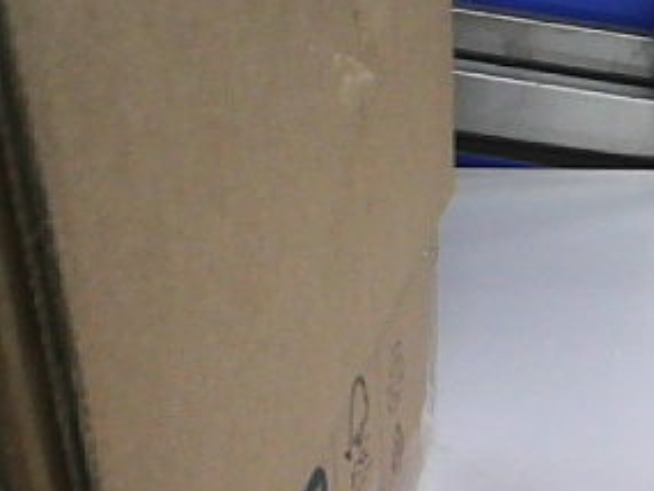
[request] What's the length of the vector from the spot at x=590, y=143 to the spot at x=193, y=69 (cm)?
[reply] around 61.0cm
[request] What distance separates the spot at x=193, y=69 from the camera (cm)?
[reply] around 17.5cm
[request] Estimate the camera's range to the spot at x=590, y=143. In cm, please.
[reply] around 75.1cm
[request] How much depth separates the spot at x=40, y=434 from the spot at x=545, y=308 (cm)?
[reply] around 41.8cm
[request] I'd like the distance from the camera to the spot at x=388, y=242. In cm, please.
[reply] around 31.7cm
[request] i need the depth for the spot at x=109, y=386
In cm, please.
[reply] around 15.3cm
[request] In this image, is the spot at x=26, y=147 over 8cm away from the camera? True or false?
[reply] true
